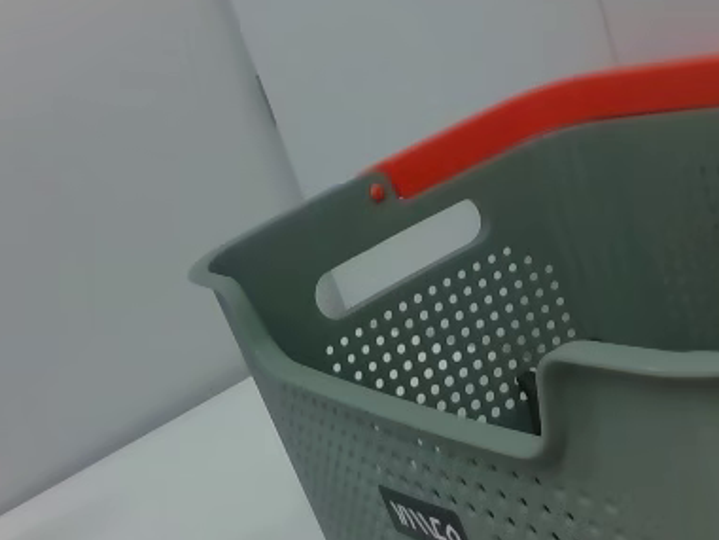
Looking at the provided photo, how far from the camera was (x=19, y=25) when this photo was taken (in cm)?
87.9

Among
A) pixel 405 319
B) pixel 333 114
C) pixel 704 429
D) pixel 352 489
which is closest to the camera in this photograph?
pixel 704 429

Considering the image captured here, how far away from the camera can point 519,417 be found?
67.2 cm

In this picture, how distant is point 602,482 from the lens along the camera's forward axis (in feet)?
1.090

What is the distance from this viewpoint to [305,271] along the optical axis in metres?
0.600

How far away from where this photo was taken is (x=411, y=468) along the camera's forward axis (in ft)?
1.404

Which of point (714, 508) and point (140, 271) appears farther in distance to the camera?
point (140, 271)

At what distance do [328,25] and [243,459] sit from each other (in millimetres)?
324

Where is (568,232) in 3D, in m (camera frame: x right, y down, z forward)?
(0.120, -0.022, 0.667)

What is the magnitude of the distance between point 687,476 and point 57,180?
697mm

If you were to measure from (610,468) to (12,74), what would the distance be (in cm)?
68.1

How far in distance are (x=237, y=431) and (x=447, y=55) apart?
1.076 feet

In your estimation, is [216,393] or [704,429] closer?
[704,429]

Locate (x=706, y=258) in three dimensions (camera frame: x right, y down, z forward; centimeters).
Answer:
(18.4, -0.6, 62.2)

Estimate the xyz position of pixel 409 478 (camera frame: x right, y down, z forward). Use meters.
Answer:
(0.019, 0.079, 0.434)

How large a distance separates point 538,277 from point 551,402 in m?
0.352

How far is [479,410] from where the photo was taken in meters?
0.661

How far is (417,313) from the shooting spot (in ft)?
2.098

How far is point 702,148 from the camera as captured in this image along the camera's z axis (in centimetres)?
59.4

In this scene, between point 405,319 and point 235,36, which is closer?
point 405,319

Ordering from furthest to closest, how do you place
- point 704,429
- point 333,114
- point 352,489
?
point 333,114
point 352,489
point 704,429

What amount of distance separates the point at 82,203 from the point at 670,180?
1.609 ft

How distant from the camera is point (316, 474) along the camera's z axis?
530 millimetres
